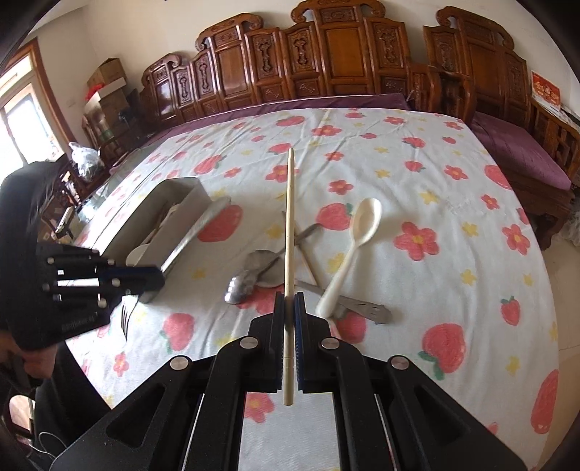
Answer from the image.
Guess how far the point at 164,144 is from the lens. 30 in
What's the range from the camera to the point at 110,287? 5 in
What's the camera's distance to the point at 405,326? 7 in
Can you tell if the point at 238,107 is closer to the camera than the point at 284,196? no
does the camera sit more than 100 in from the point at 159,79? no
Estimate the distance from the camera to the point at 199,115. 53 in
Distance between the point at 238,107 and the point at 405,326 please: 59 in
